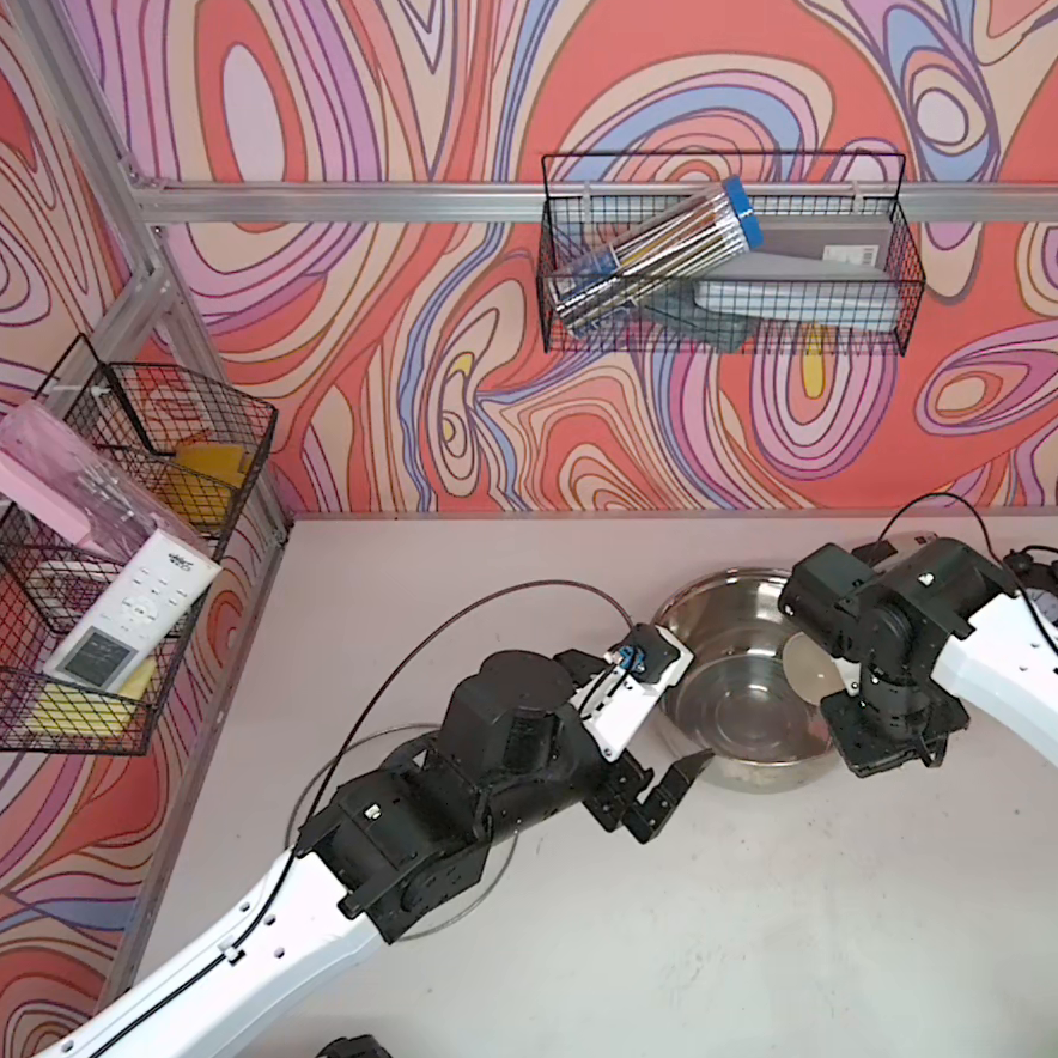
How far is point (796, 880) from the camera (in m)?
0.900
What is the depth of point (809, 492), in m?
1.250
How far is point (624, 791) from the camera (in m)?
0.604
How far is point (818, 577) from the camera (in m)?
0.624
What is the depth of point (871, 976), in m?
0.851
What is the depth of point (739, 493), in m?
1.251
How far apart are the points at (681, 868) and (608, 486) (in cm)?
55.4
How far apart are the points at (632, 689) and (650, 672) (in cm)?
1.7
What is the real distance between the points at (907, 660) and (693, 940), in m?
0.439
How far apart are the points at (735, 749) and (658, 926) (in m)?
0.218
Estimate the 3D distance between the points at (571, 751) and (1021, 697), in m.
0.284
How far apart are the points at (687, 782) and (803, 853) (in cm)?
37.2
